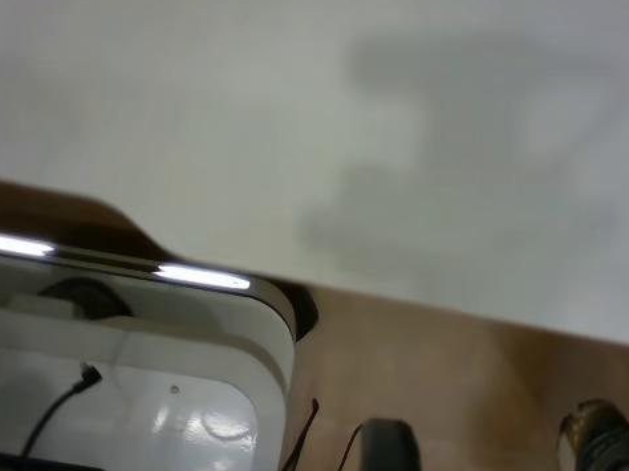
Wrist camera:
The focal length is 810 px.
Prompt: Compared to the spot at pixel (x=254, y=31), how much farther from the lens is the floor at (x=479, y=380) in cm? Round it.
Response: 77 centimeters.

Prompt: Compared to the spot at pixel (x=600, y=124), how much farther from the lens is the spot at pixel (x=173, y=406) in cm? Round it.
Response: 17 centimeters.

Prompt: Compared to the spot at pixel (x=47, y=73), how much farther from the lens is the spot at pixel (x=264, y=362) in cm? Round it.
Response: 17 centimeters.

Prompt: Compared to the spot at pixel (x=266, y=197), how much farther from the lens is the spot at pixel (x=447, y=388) in cm? Round it.
Response: 76 centimeters.

